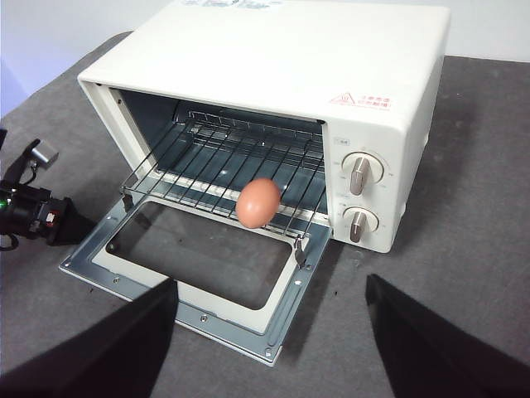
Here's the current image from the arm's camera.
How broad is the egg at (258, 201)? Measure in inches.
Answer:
About 1.7 inches across.
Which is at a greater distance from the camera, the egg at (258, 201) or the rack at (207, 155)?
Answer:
I'd go with the rack.
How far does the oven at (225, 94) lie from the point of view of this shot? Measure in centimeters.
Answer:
The depth is 34.7 centimeters.
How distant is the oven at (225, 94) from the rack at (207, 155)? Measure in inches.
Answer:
I'd say 9.6 inches.
